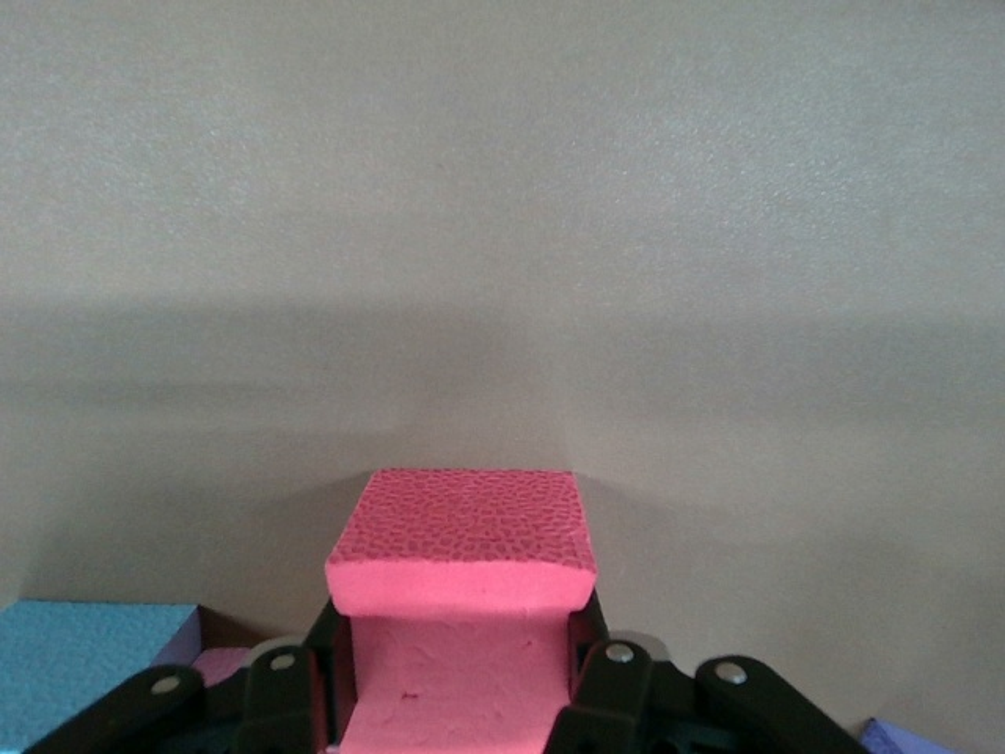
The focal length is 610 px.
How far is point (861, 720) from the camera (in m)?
0.20
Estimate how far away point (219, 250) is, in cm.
17.0
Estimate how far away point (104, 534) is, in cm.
19.0
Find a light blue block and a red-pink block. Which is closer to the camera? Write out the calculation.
Light blue block: pixel (68, 652), depth ≈ 17.3 cm
Red-pink block: pixel (437, 542), depth ≈ 13.5 cm
Compare the depths: 13.5 < 17.3
Closer: red-pink block
